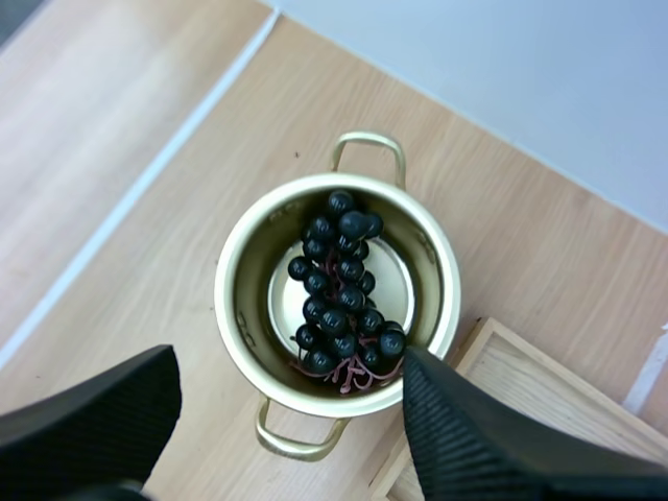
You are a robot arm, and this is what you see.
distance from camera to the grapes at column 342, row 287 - 29.7 centimetres
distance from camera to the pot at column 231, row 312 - 27.6 centimetres
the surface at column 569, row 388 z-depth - 30.7 centimetres
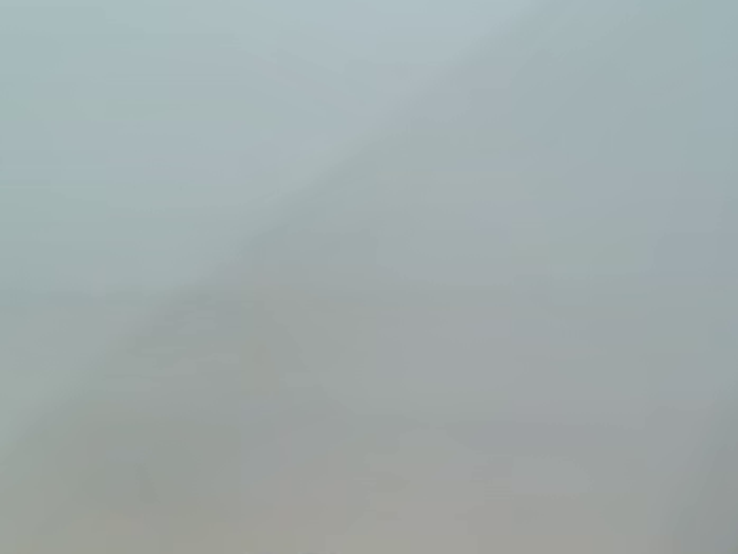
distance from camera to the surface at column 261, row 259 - 49.1 centimetres
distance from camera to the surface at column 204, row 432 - 52.6 centimetres
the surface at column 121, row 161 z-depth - 47.6 centimetres
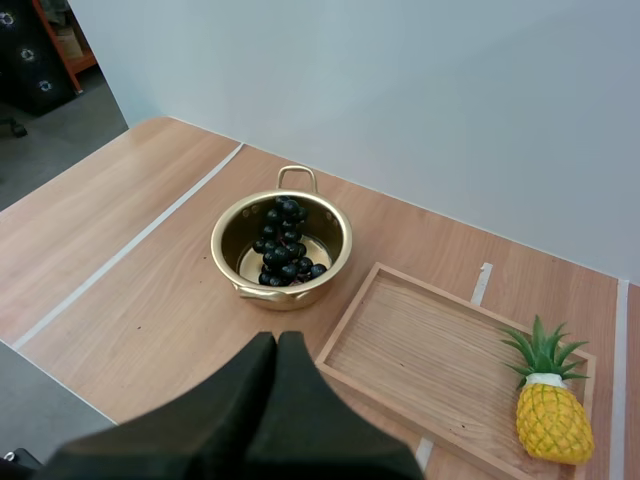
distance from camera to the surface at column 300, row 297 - 42.3 centimetres
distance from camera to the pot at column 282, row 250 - 45.1 centimetres
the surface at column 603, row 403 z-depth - 40.2 centimetres
